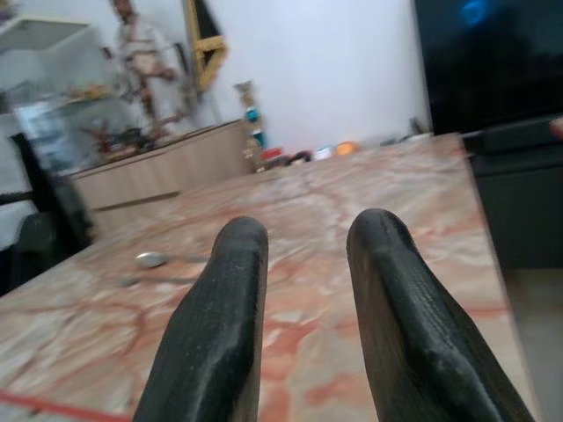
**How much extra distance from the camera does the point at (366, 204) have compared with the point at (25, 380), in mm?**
202 millimetres

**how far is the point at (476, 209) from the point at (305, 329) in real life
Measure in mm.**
275 millimetres

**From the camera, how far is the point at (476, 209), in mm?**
446 millimetres

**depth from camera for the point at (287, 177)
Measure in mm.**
941 millimetres

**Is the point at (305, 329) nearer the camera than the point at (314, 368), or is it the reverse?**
the point at (314, 368)

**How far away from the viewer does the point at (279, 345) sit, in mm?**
310 millimetres

